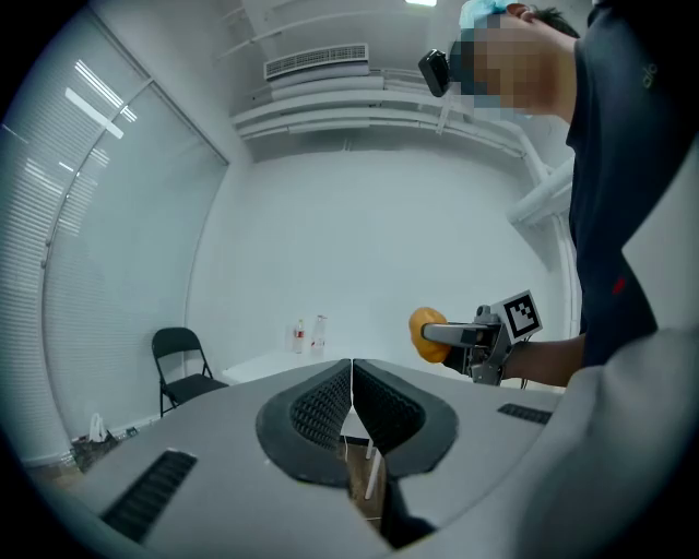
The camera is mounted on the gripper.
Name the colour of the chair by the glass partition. Black
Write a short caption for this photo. Person using a hand-held gripper in a white room
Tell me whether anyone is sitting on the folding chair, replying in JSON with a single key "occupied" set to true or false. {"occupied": false}
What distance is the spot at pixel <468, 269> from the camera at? 1.15 m
